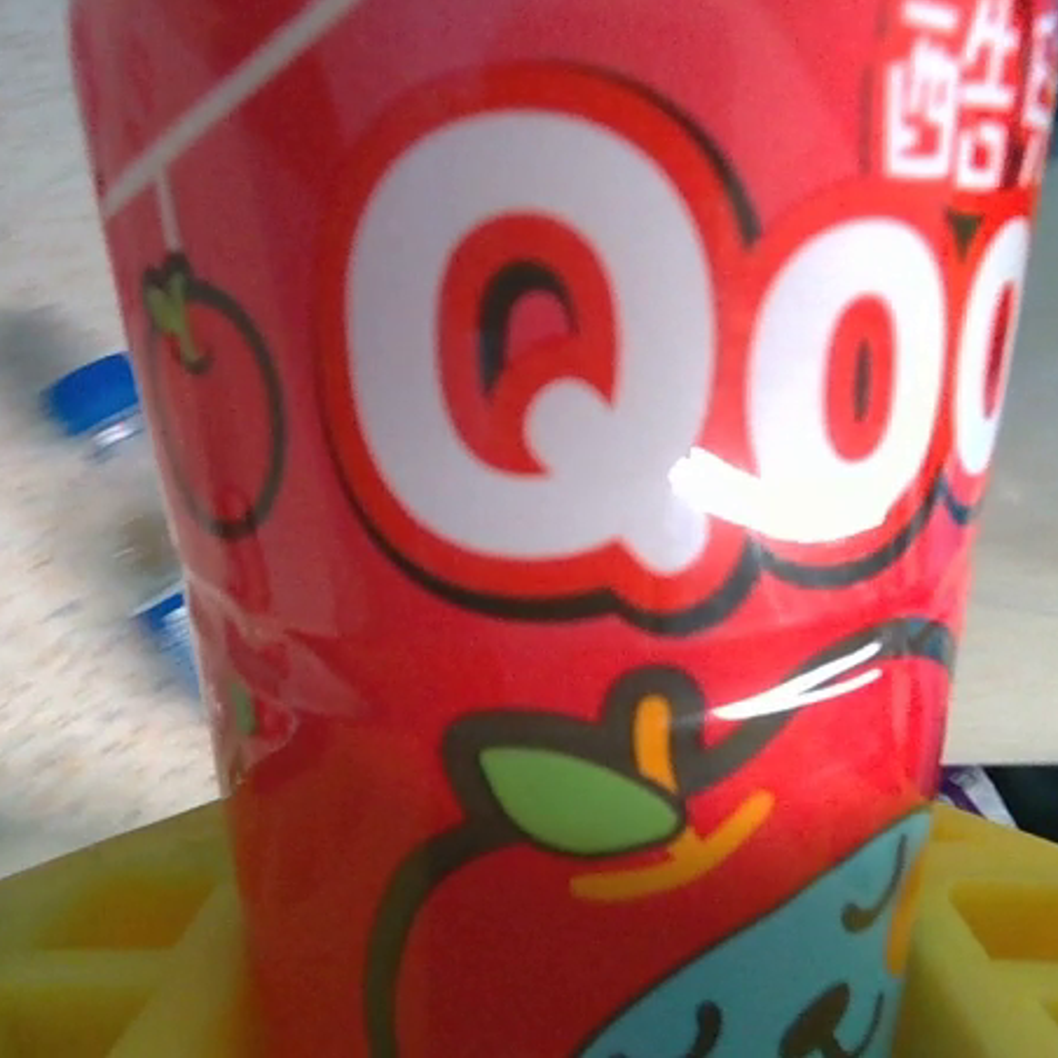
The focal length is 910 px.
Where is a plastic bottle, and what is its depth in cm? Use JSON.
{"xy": [97, 408], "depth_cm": 27.0}
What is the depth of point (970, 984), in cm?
5.7
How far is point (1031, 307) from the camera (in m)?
0.288
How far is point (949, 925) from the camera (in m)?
0.063
